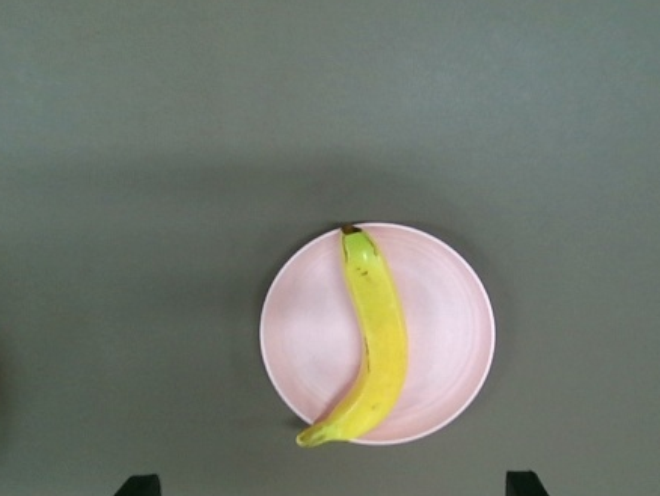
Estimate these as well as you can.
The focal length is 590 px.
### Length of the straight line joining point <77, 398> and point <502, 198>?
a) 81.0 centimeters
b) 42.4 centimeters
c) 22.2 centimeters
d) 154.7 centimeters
b)

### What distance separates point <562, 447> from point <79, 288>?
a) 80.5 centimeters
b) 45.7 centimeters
b)

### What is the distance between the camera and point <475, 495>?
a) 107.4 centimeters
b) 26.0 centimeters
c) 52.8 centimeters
c)

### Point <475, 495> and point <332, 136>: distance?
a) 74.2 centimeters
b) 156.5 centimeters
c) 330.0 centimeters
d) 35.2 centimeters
d)

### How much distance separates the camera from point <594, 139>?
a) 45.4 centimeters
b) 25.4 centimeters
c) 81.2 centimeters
a)

